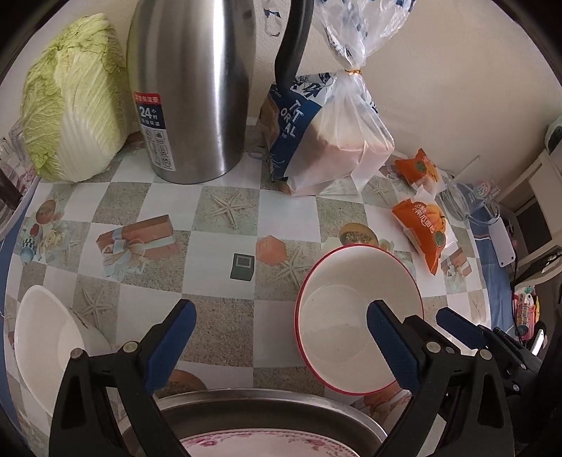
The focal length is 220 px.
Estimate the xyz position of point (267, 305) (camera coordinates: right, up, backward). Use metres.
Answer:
(-0.011, -0.057, -0.187)

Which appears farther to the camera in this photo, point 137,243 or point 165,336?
point 137,243

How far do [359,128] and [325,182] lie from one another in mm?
70

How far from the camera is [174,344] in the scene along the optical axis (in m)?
0.08

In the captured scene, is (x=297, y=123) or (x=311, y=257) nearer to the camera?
(x=297, y=123)

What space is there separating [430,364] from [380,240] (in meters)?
0.20

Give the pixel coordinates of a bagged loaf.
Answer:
(327, 141)

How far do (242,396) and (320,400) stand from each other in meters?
0.05

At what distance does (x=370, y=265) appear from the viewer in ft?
0.56

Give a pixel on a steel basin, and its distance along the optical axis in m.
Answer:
[267, 408], 0.105 m

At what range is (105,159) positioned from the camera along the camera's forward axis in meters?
0.18

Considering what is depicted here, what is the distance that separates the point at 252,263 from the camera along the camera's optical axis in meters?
0.20

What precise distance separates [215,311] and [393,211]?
23.2 cm

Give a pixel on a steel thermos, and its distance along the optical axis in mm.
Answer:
(190, 91), 132 mm

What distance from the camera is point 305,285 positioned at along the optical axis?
13.8 cm

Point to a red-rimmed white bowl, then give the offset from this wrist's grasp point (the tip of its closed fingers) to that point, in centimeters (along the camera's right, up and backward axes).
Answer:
(355,313), offset (7.6, -3.7, -6.9)

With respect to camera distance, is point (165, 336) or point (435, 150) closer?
point (165, 336)

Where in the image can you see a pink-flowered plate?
[267,446]

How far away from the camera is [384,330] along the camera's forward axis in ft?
0.28

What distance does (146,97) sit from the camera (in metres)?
0.12

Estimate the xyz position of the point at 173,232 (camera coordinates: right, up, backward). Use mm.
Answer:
(-106, 9, -197)

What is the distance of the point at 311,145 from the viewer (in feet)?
0.54

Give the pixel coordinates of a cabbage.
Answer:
(74, 102)
